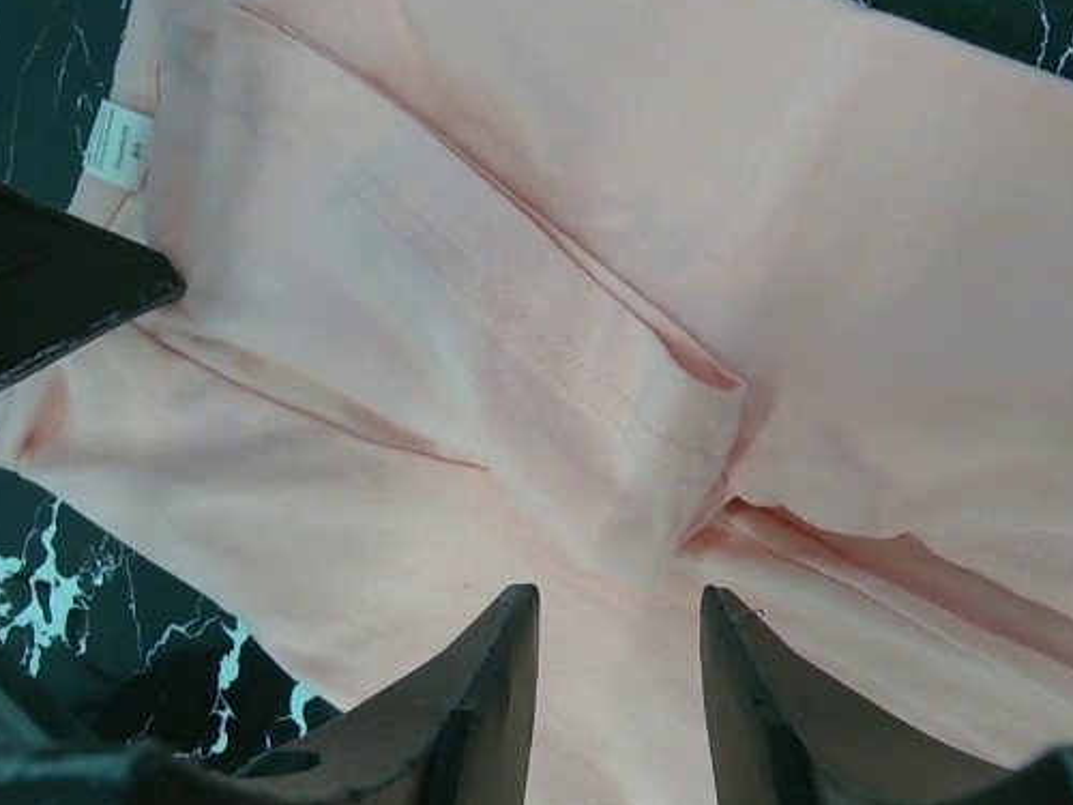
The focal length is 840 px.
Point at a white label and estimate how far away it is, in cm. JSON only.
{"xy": [119, 144], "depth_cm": 27.9}
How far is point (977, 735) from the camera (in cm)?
18.3
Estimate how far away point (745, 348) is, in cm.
19.6
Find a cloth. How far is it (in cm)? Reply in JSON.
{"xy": [621, 295], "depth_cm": 20.2}
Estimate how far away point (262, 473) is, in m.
0.25
